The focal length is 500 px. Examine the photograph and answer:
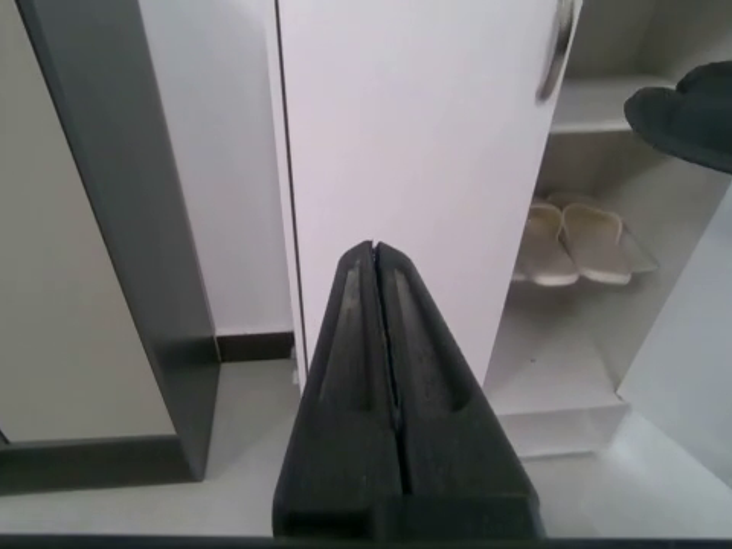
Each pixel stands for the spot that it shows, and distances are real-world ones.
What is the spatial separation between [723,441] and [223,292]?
0.749m

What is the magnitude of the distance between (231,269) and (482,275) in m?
0.459

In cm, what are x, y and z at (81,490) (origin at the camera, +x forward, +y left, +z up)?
(77.4, 45.6, -34.6)

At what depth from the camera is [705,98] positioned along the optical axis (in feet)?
0.993

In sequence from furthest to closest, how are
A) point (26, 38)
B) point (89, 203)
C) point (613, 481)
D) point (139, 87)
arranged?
point (613, 481) → point (139, 87) → point (89, 203) → point (26, 38)

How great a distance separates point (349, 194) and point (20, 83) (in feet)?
0.956

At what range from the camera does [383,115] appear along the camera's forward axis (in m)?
0.446

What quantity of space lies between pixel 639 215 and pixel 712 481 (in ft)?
1.452

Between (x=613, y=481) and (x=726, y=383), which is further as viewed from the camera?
(x=613, y=481)

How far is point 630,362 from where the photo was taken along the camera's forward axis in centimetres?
73.9

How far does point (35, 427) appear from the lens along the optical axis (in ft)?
2.177

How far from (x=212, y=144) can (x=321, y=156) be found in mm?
323

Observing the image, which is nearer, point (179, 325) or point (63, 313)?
point (63, 313)

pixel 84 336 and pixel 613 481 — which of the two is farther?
pixel 613 481

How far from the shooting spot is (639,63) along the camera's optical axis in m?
0.687

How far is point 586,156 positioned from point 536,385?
13.93 inches

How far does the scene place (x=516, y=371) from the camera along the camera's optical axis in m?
0.801

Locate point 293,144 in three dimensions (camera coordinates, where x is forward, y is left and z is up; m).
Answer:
(0.452, 0.066, 0.117)

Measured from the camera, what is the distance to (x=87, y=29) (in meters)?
0.453

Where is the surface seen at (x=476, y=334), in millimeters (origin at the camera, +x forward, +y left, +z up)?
(636, -134, -75)

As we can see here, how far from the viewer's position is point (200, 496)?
0.780 m

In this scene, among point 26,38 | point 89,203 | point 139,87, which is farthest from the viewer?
point 139,87

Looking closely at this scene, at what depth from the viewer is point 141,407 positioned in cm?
65.7
